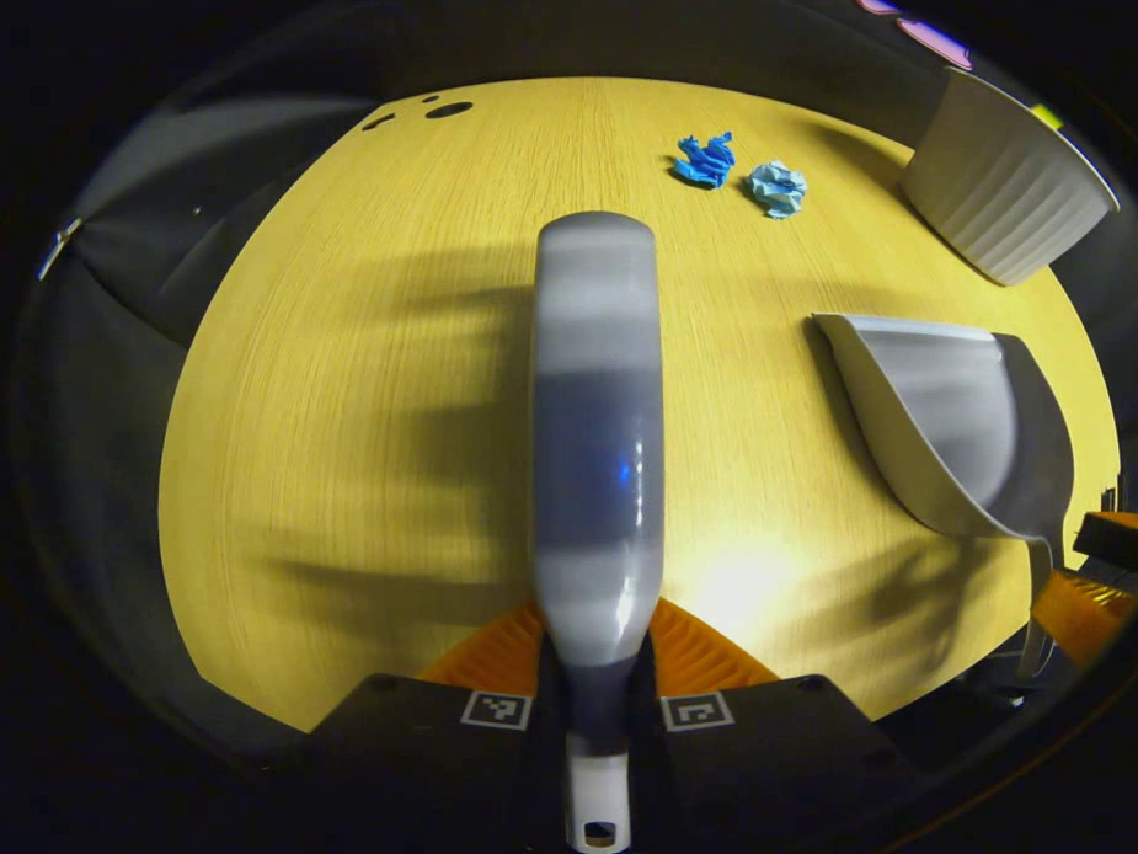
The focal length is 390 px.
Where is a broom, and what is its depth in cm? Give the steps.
Location: (597, 425)
Edge pixels: (534, 532), (662, 532)
Span in pixels = 662 - 534 = 128 px
Actual span ≈ 3.5 cm
Depth = focal length · actual span / span in pixels = 390 · 3.5 / 128 = 10.7 cm
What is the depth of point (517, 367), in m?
0.174
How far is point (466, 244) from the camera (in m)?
0.198
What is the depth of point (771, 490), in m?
0.162
